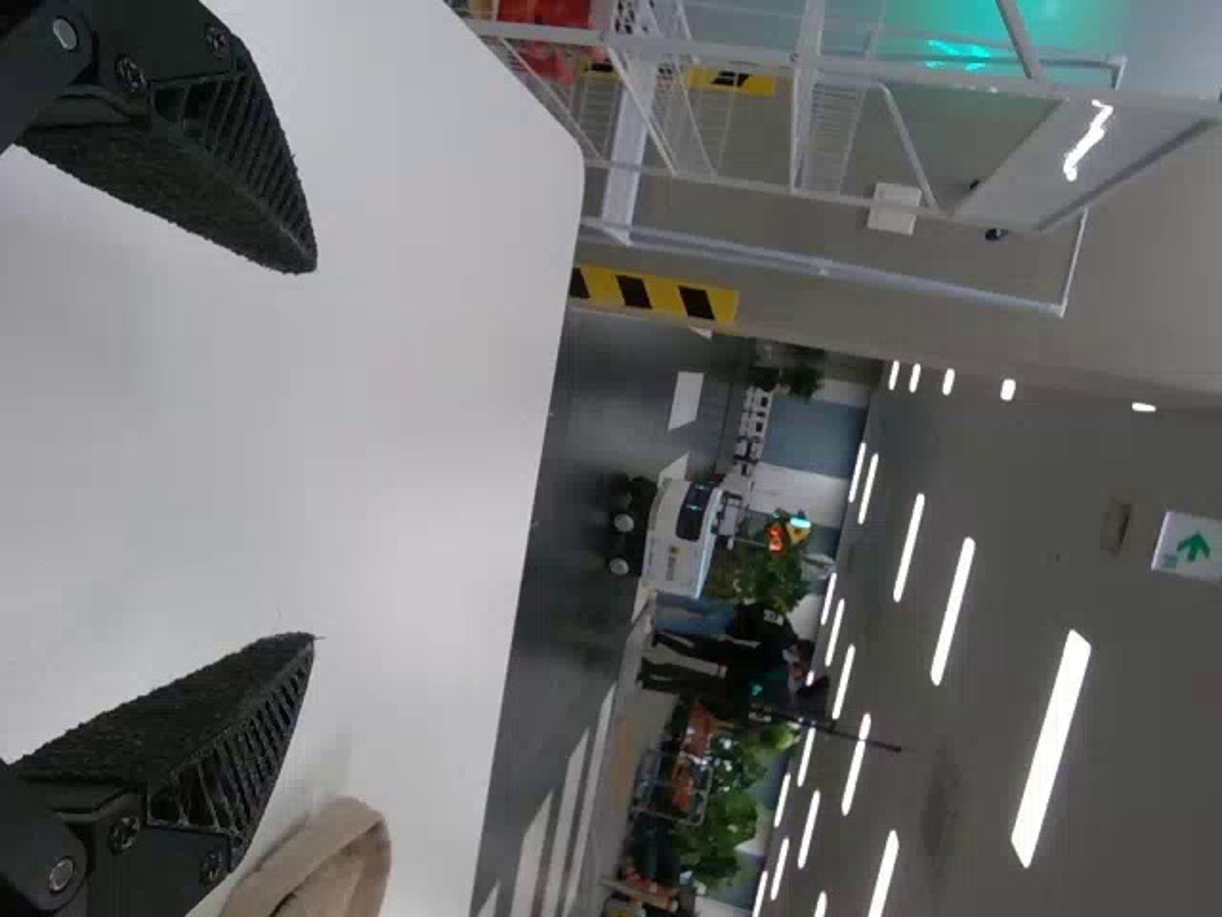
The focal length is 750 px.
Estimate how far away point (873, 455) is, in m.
10.217
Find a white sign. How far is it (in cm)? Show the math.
Pixel: (1188, 547)
Edge pixels: (1185, 575), (1197, 517)
Size in pixels = sqrt((1197 - 1185)^2 + (575 - 517)^2) = 59 px
Physical size: about 21.8 cm
Depth = focal length * physical size / size in pixels = 750 * 21.8 / 59 = 277.1 cm
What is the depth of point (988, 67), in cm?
180.1
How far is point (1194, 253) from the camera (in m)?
1.832
